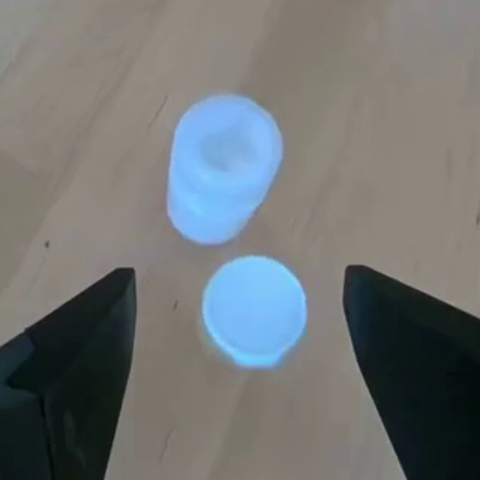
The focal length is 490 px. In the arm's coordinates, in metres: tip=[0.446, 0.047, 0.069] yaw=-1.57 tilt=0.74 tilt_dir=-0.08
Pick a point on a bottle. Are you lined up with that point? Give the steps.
Bottle: pixel (254, 309)
Spot straight below the gripper: (243, 297)
Error right in the image ≈ 0.002 m
Error up in the image ≈ -0.003 m
Image right, in the arm's axes = (cos(yaw), sin(yaw)) = (cos(-1.57), sin(-1.57)) = (0.001, -1.000)
Image up, in the arm's axes = (-sin(yaw), cos(yaw)) = (1.000, 0.001)
Move = error right × image right + error up × image up = 0.002 × (0.001, -1.000) + (-0.003) × (1.000, 0.001) = (-0.003, -0.002) m
New position = tip + move = (0.446, 0.047) + (-0.003, -0.002) = (0.443, 0.045) m
Length of the move = √((-0.003)² + (-0.002)²) = 0.004 m
Lined up (within 0.02 m)? 0.004 < 0.02, so yes
